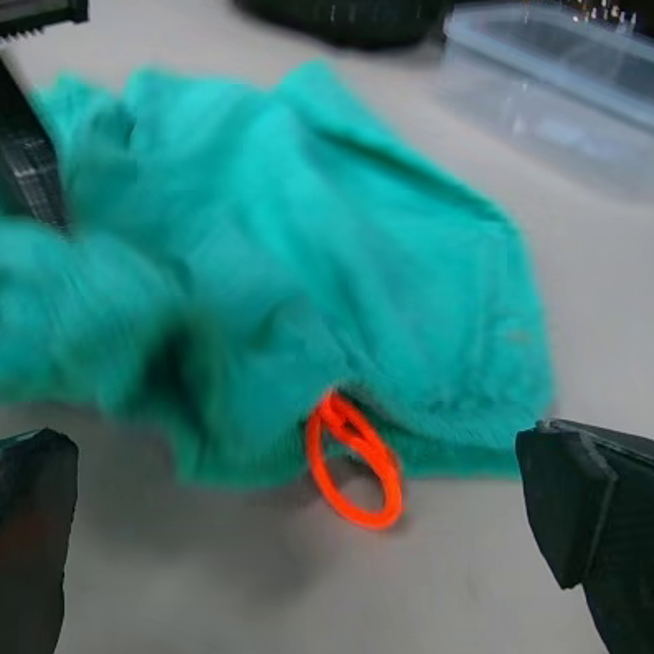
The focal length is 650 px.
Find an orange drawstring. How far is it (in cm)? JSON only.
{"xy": [336, 415], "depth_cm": 22.6}
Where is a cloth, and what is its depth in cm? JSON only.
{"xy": [248, 233], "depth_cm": 30.6}
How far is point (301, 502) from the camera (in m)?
0.218
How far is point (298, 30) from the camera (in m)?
0.596
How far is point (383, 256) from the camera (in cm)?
31.4
